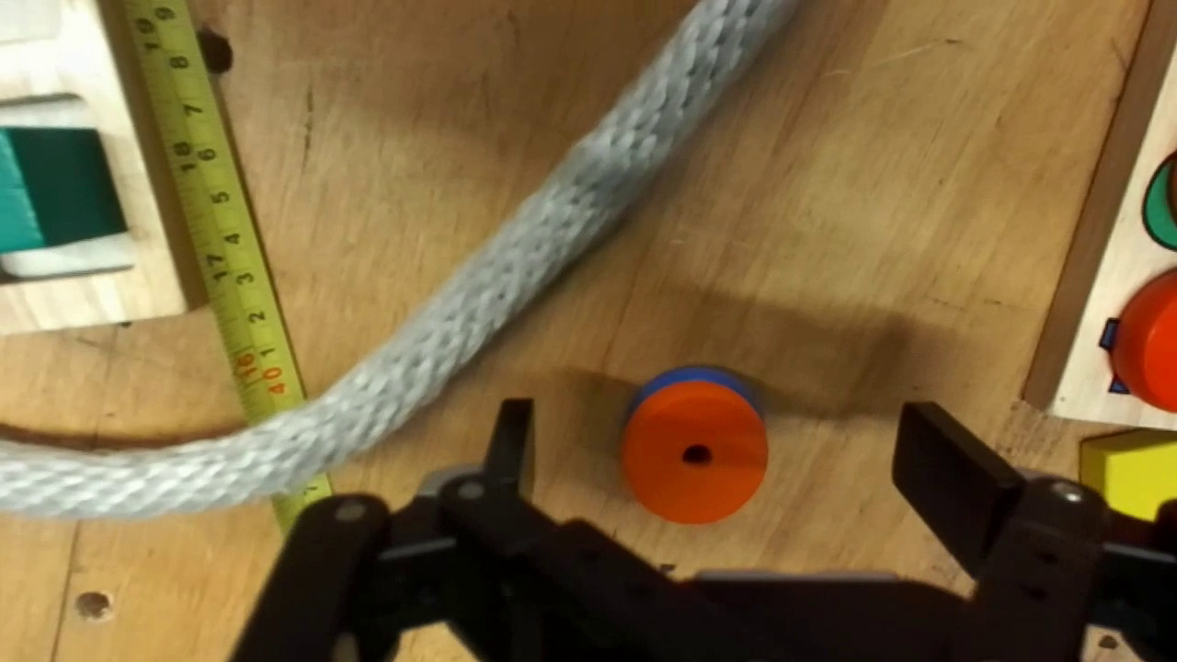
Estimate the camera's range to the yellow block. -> 0.19 metres
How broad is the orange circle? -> 0.04 metres
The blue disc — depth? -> 0.18 metres
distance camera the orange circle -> 0.18 metres
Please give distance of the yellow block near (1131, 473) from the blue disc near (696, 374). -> 0.12 metres
